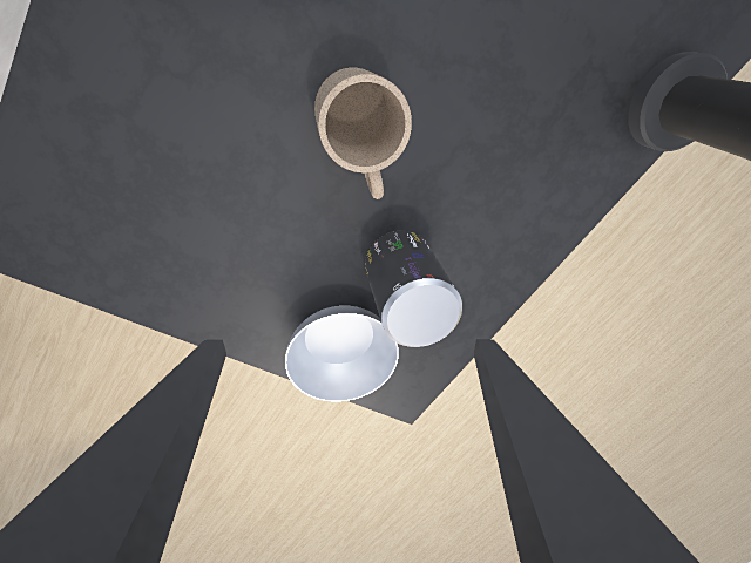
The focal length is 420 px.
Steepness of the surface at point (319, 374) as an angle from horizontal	54 deg
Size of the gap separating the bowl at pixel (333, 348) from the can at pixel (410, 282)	1.8 cm
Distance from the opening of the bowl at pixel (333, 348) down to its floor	4.1 cm
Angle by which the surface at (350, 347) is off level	0 deg
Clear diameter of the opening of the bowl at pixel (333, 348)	12.3 cm
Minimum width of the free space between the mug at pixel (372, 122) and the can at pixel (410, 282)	5.6 cm
